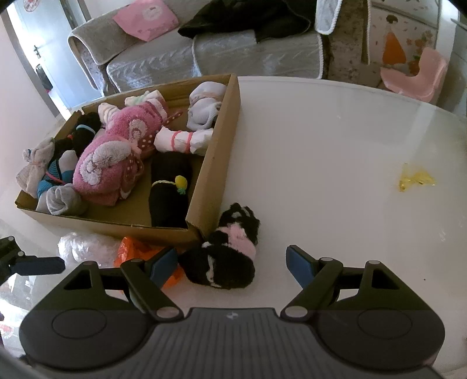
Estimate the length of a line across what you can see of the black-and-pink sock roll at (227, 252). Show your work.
Physical size: about 4.1 cm
Edge pixels: (209, 234), (253, 278)
Apparent size = sqrt((253 - 209)^2 + (278 - 234)^2) = 62 px
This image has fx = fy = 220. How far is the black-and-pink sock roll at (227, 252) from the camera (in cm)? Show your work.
Depth = focal length * physical size / apparent size = 220 * 4.1 / 62 = 14.5 cm
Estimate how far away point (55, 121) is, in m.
0.474
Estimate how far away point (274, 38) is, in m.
0.709
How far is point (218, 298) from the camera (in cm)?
15.5
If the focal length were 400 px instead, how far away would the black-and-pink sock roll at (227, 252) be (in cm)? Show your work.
Depth = focal length * physical size / apparent size = 400 * 4.1 / 62 = 26.5 cm
